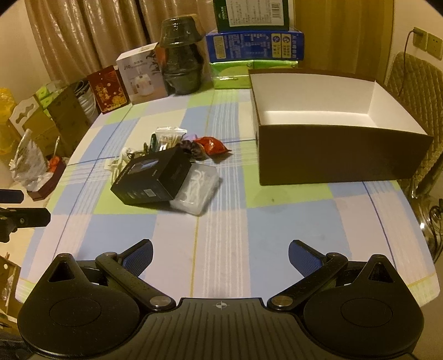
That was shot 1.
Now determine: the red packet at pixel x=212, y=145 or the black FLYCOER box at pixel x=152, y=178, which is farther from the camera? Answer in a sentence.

The red packet is farther.

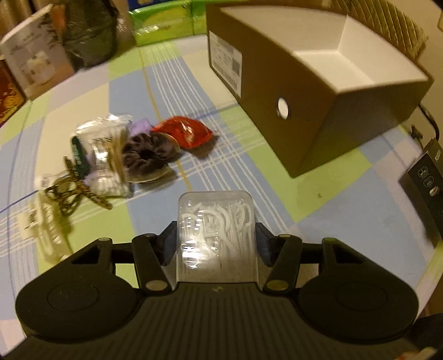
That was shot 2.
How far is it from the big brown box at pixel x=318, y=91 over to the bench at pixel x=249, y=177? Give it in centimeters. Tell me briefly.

roughly 11.2 cm

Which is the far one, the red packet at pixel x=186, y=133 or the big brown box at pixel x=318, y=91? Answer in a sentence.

The red packet is the farther one.

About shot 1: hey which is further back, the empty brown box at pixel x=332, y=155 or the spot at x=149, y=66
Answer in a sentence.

The farther one is the spot at x=149, y=66.

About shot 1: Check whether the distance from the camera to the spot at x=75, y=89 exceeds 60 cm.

Yes

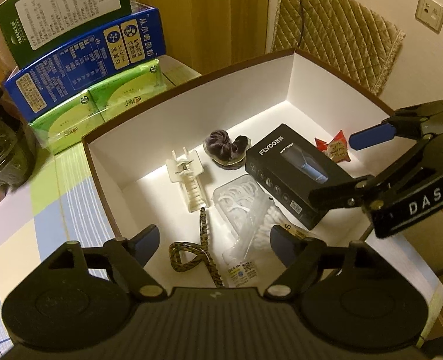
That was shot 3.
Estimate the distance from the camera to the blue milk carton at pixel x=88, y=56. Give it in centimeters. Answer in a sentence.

I'd say 24.1 cm.

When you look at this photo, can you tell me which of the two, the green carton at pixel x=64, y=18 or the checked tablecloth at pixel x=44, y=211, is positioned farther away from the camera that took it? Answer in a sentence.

The checked tablecloth is the farther one.

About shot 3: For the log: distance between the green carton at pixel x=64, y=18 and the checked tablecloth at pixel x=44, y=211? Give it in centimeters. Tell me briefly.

29.8 cm

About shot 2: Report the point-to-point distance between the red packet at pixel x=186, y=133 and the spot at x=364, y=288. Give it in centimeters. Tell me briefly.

Roughly 19.5 cm.

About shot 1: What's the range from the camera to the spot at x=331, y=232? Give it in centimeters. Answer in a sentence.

I'd say 25.9 cm.

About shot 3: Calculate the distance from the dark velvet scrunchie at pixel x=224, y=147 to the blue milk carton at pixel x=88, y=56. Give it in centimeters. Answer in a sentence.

That's roughly 24.7 cm.

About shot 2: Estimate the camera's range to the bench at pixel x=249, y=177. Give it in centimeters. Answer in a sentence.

The depth is 20.9 cm.

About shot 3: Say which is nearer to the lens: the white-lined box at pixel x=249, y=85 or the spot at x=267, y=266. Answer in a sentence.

That would be the spot at x=267, y=266.

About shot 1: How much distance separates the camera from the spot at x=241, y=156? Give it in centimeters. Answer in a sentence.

It's 38.3 cm away.

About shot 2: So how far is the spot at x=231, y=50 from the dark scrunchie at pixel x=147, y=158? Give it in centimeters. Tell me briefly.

Somewhere around 15.8 cm.

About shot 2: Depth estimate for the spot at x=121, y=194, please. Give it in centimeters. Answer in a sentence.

The camera is 19.3 cm from the spot at x=121, y=194.

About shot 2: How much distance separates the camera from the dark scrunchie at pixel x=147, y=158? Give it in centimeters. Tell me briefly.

Around 19.2 cm.

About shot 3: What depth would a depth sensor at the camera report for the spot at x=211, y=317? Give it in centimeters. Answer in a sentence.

Its depth is about 5.0 cm.

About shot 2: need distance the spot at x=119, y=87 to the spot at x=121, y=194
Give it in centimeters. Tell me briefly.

Close to 20.0 cm.

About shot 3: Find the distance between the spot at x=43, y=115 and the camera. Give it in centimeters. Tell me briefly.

Looks like 25.8 cm.

